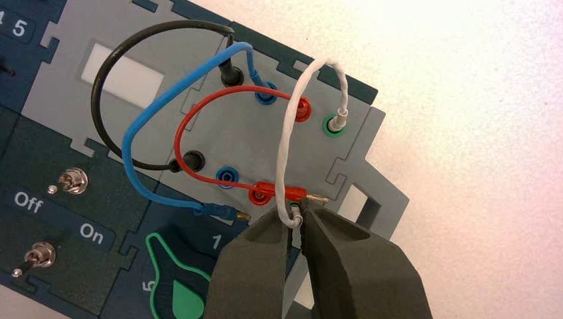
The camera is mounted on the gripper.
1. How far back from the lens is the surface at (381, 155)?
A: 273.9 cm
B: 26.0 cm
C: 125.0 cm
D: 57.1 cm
B: 26.0 cm
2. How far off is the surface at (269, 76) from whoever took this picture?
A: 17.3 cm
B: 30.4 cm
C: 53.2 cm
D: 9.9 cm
A: 17.3 cm
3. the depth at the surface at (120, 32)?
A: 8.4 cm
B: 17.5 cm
B: 17.5 cm
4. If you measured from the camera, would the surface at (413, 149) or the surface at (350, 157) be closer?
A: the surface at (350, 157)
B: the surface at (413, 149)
A: the surface at (350, 157)
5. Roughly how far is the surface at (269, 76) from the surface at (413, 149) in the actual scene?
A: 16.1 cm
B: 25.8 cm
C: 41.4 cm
A: 16.1 cm
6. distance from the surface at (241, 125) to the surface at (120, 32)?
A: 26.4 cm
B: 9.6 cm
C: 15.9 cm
B: 9.6 cm
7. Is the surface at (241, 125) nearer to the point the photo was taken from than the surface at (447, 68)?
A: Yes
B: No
A: Yes
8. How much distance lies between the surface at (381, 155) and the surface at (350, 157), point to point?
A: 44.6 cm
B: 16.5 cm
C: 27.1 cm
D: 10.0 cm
D: 10.0 cm
